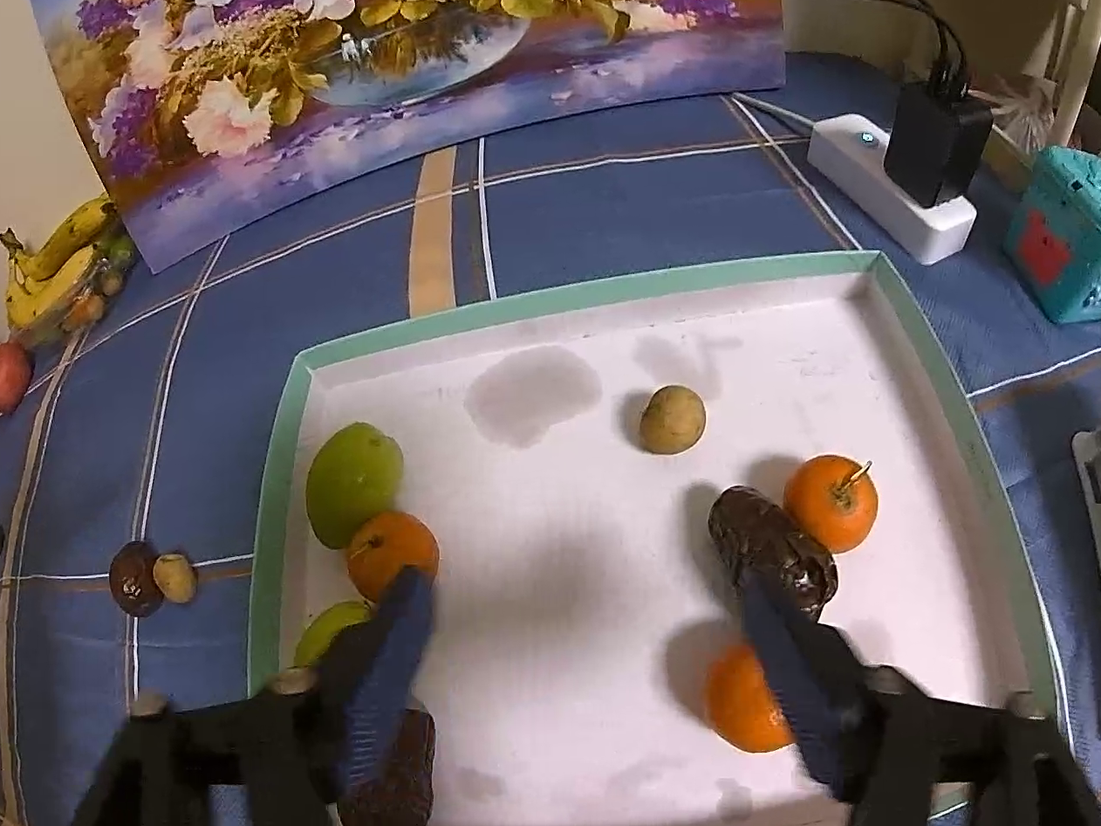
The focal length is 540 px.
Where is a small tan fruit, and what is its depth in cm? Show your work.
Position in the image: (672, 423)
Endpoints: (672, 385), (672, 453)
Apparent size = 453 - 385 = 68 px
Real size ≈ 2.6 cm
Depth = focal length * real size / apparent size = 540 * 2.6 / 68 = 20.6 cm
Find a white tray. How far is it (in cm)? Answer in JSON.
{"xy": [579, 774], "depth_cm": 16.1}
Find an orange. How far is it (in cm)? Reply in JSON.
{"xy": [740, 704], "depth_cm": 14.1}
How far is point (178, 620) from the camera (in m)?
0.208
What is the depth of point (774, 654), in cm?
8.9
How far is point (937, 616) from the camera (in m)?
0.166
